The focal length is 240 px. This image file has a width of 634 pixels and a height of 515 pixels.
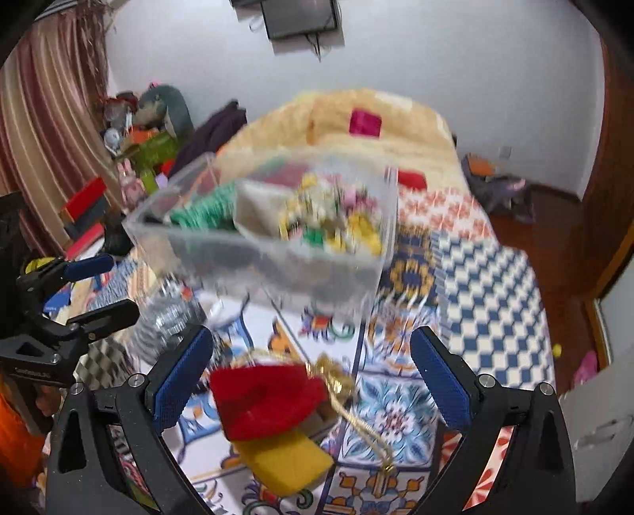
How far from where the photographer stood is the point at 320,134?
1.958ft

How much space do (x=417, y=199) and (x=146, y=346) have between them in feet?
1.45

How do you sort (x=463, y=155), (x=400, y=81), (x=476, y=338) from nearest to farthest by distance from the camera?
(x=476, y=338)
(x=400, y=81)
(x=463, y=155)

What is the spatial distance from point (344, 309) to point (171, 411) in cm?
14.6

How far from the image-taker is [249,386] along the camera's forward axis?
4.46 inches

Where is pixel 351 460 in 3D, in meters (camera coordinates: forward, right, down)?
(0.117, 0.026, 0.126)

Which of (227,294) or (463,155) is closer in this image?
(227,294)

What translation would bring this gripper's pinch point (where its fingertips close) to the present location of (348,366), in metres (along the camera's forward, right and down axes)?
(0.037, 0.027, 0.039)

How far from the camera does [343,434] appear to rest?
0.13 metres

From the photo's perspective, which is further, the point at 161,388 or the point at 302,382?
the point at 302,382

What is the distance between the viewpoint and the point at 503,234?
3.136ft

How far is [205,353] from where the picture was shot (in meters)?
0.10

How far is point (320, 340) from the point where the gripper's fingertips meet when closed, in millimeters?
60

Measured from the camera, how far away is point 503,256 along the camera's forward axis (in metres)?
0.22

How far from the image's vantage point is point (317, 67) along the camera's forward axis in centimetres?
108.2

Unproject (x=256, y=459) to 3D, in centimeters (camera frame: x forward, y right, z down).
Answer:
(10.0, -2.9, 10.8)

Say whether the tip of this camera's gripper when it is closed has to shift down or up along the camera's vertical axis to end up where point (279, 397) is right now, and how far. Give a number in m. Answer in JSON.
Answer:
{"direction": "down", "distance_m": 0.035}

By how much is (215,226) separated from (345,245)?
124mm

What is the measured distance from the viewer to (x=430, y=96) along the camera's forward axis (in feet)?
3.40

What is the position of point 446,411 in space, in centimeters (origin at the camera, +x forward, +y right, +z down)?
(6.4, 4.8, 5.2)

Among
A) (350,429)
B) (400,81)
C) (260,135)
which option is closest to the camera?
(350,429)

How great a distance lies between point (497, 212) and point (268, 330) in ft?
4.50

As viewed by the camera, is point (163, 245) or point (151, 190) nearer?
point (163, 245)

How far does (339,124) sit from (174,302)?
60.0 centimetres

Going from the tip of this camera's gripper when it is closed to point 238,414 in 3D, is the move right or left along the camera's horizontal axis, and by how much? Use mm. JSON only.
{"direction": "left", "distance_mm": 36}

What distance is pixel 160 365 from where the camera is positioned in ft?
0.23

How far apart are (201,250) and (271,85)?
4.951 ft
